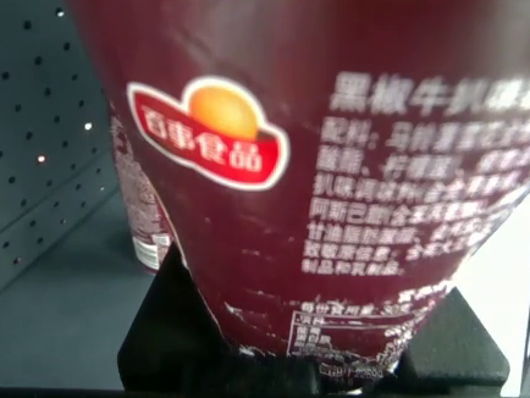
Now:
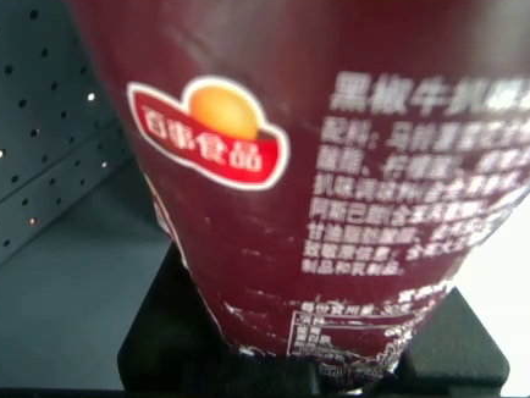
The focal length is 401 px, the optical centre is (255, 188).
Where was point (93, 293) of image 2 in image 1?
[73, 329]
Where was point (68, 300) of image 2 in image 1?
[50, 337]
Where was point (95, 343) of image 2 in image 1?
[75, 378]
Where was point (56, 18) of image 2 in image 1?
[28, 76]
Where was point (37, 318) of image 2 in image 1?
[19, 356]
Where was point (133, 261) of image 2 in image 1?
[112, 296]
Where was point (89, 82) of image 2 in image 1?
[64, 130]
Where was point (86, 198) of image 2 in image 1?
[67, 236]
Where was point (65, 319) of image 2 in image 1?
[46, 355]
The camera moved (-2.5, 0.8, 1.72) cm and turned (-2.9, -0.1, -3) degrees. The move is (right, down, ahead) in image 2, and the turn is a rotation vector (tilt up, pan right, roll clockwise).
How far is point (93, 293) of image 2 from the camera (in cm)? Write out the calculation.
Match in image 1: (73, 329)
Lens distortion: small
Corrected for the turn = (73, 329) rotated by (2.9, 0.1, 3) degrees = (70, 297)
Parallax in x = 70 - 93 = -23 px
Pixels from centre = 70 - 255 = -185 px
Depth = (focal length * move right - pixels from centre * move ahead) / parallax = (401 * (-2.5) - (-185) * 1.72) / (-23) = (-1002.5 - (-318.2)) / (-23) = -684.3 / (-23) = 29.8 cm
